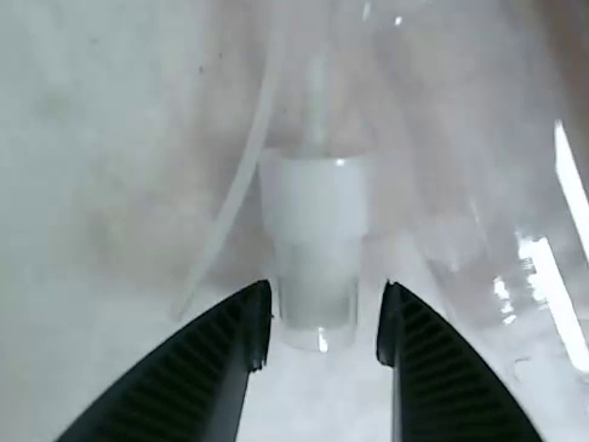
(1) Distance of point [332, 34] from the lens? Roughly is fine.
Solution: 14 cm
(2) which one is more distant point [223, 394] or point [339, 265]
Solution: point [339, 265]
(3) distance from camera to point [450, 217]? Roughly is fine.
Solution: 15 cm
(4) how far is it point [339, 265] to point [450, 217]
Roughly is fine.
Solution: 4 cm
(5) what's the real distance point [97, 108] to point [588, 361]
Roughly is fine.
Solution: 15 cm
(6) Where along the depth axis is point [588, 361], counting from the camera? Roughly is fine.
Solution: 16 cm
(7) Estimate the camera's range to point [97, 108]. Roughly is fine.
Solution: 13 cm
(8) Determine whether point [427, 76] is located at a distance greater than 6 cm from the camera. Yes or no?
Solution: yes
